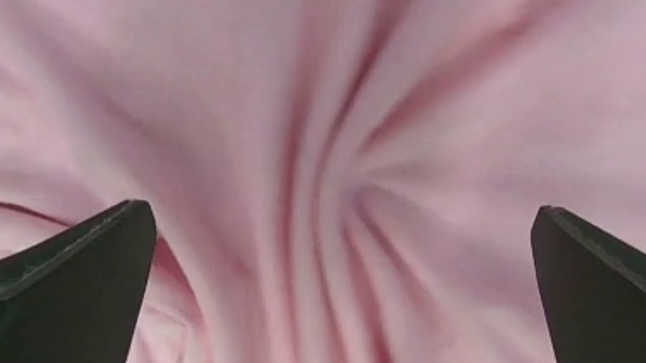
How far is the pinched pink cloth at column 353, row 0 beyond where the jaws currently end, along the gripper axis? 0.082 m
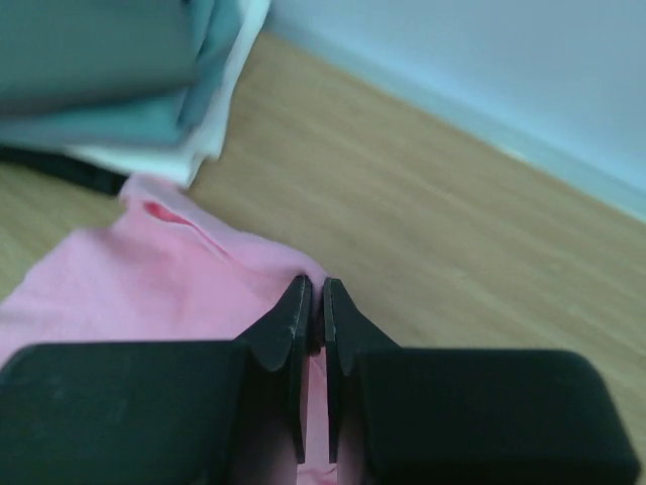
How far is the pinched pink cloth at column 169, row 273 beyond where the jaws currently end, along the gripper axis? 0.043 m
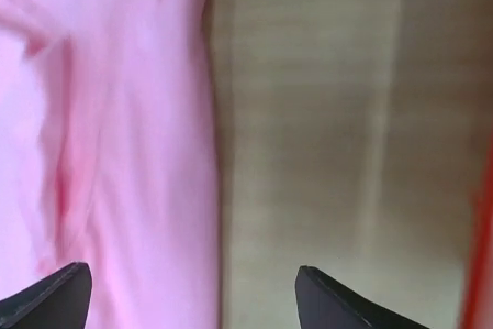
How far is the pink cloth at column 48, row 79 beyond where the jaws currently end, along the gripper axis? 0.132 m
